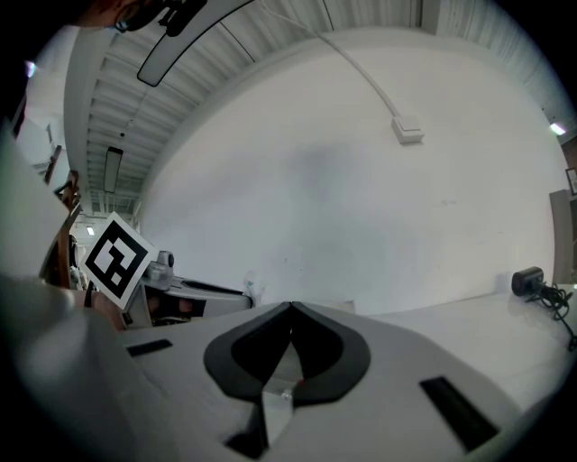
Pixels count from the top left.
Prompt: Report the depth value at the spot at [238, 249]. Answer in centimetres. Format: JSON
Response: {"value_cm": 58.7}

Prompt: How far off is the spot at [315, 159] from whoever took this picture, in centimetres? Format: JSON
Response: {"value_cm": 46.1}

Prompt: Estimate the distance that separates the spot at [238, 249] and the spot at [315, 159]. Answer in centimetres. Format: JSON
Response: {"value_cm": 48.9}

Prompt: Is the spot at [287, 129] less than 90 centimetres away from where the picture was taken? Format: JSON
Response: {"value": true}

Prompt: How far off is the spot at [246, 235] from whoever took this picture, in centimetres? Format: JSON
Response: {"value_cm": 57.1}

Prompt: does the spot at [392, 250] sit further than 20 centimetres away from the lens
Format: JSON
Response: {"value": true}

